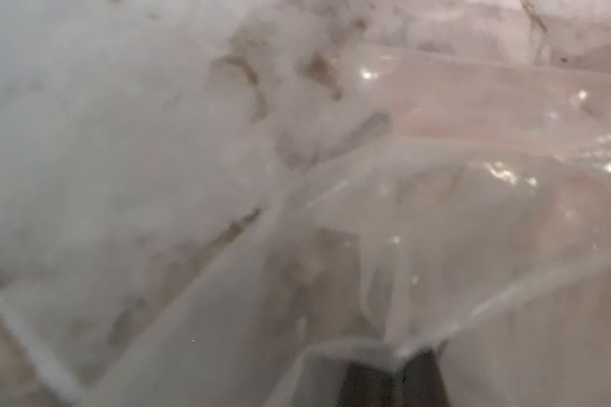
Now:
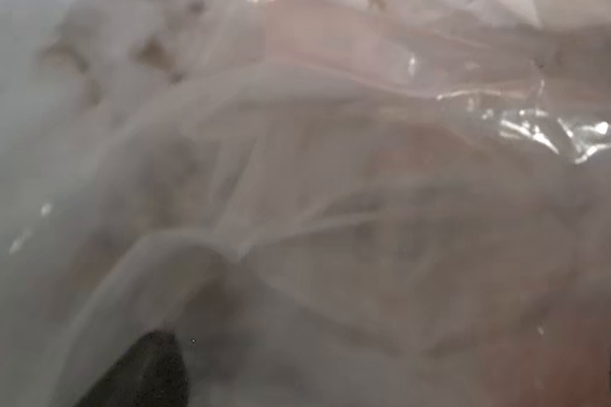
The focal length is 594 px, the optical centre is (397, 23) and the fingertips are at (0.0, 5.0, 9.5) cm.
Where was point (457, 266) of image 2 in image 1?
out of view
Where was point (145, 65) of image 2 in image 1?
[310, 80]
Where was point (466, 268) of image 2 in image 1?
out of view
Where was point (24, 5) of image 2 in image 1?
[202, 16]
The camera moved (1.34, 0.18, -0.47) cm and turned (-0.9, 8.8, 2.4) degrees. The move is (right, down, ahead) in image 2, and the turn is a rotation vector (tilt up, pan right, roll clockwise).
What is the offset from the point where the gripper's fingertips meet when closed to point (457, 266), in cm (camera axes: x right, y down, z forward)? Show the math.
In image 1: out of view, so can't triangulate
Depth by eye: about 11.9 cm
Right of the camera: about 1.2 cm
Down from the camera: about 4.6 cm
From the fingertips = (right, down, depth) - fingertips = (1.2, 4.6, 11.9) - (0.0, 5.0, 9.5) = (1.2, -0.4, 2.4) cm
Would the fingertips close on that exact spot? no
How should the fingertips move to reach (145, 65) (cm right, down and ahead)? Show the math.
In image 1: (310, 80)
Lens distortion: small
With the camera's turn undone = (310, 80) rotated by (0.9, -8.8, -2.4) degrees = (217, 78)
Disparity in x = 217 - 145 = 72 px
Pixels from centre = 217 - 397 = -180 px
Depth = (focal length * move right - pixels from centre * move ahead) / disparity = (594 * 1.34 - (-180) * (-0.47)) / 72 = (795.96 - 84.6) / 72 = 711.36 / 72 = 9.9 cm
Right of the camera = (x - centre x) * depth / focal length = (145 - 397) * 9.9 / 594 = -4.2 cm
Down from the camera = (y - centre y) * depth / focal length = (65 - 23) * 9.9 / 594 = 0.7 cm
From the fingertips = (right, down, depth) - fingertips = (-4.2, 0.7, 9.9) - (0.0, 5.0, 9.5) = (-4.2, -4.3, 0.4) cm
Would the fingertips close on that exact spot? no
